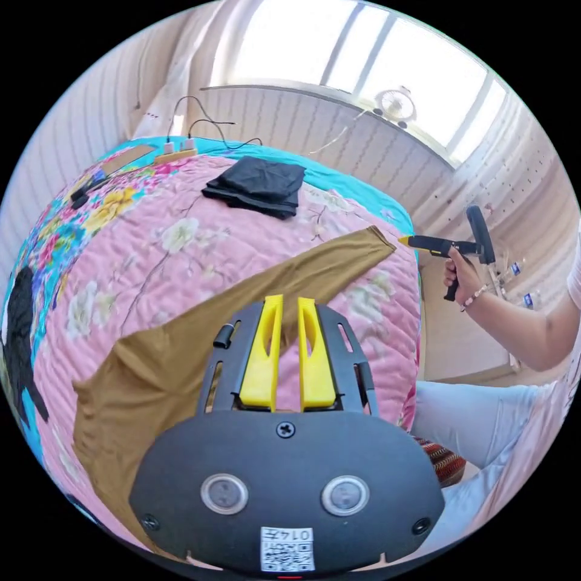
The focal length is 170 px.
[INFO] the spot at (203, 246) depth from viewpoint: 11.8 in
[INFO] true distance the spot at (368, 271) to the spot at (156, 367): 17.3 in
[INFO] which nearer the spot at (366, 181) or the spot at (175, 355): the spot at (175, 355)
